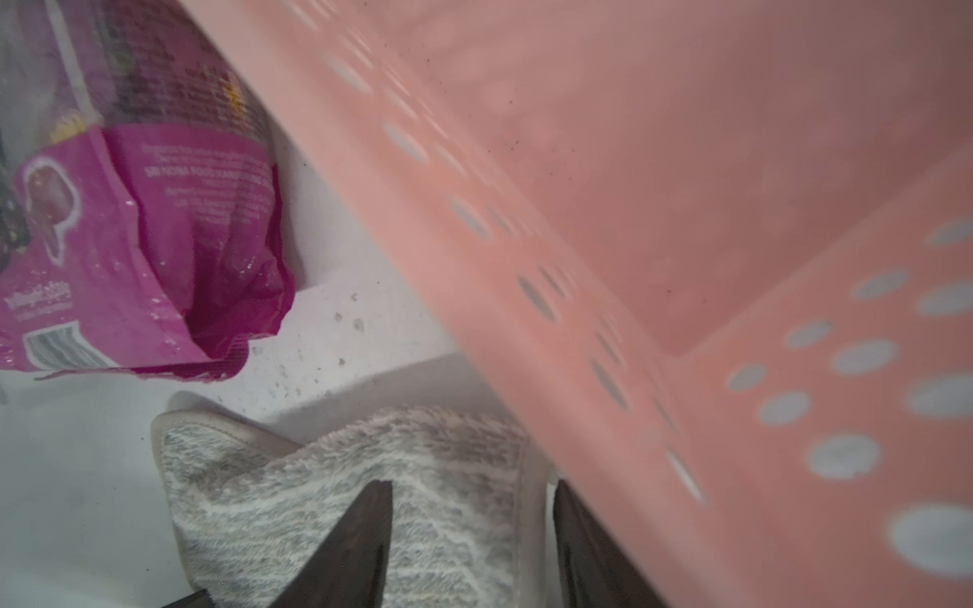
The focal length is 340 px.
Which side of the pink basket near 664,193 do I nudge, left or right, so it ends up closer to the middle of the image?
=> right
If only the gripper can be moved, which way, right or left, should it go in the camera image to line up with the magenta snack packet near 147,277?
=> left
